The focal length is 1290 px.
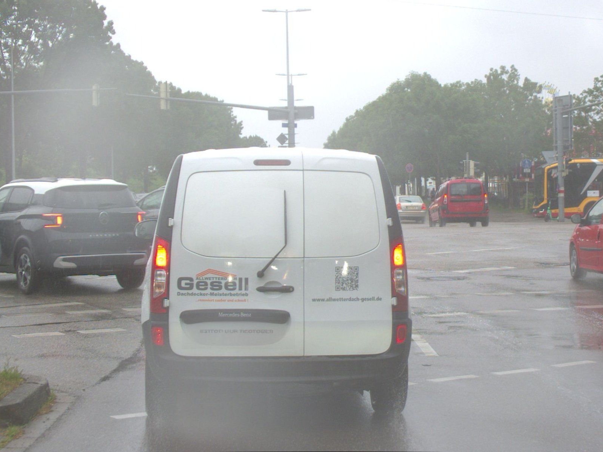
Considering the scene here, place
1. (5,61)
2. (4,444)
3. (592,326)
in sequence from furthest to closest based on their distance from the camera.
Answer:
(5,61) → (592,326) → (4,444)

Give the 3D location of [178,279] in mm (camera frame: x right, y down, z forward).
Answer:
(-741, 321, 7782)

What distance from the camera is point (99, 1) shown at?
66062mm

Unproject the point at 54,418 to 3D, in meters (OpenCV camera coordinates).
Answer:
(-1.61, 1.25, 8.46)

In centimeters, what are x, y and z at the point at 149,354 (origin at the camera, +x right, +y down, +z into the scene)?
(-92, 77, 781)

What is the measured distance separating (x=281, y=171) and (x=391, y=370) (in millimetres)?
1376

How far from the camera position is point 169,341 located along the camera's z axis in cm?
783

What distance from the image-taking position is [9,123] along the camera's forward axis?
6789 cm

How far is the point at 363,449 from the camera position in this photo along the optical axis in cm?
779

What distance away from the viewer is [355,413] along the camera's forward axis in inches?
312

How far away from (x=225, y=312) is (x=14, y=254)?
1530 millimetres

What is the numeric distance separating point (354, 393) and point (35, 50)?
204 ft

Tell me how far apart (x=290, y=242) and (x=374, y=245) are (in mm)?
520

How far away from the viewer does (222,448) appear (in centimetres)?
776

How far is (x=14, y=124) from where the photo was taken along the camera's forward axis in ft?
224

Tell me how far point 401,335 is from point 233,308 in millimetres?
1065

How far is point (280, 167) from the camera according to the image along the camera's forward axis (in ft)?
25.9

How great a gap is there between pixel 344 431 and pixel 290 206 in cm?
139

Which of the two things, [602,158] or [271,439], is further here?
[602,158]

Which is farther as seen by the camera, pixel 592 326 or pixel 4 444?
pixel 592 326

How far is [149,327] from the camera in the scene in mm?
7844

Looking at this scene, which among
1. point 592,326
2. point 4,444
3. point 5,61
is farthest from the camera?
point 5,61

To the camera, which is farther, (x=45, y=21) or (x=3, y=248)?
(x=45, y=21)
